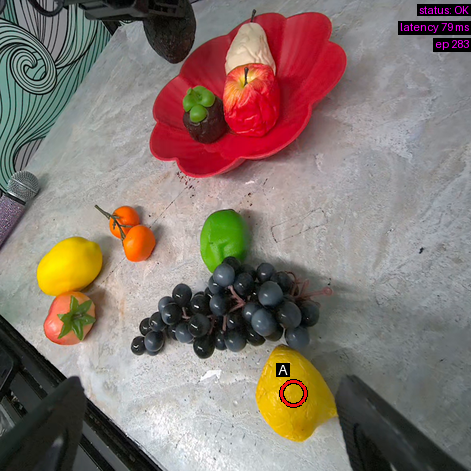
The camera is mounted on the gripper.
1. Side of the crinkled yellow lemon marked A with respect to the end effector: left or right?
Right
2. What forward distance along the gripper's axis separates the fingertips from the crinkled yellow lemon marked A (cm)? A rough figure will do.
5 centimetres
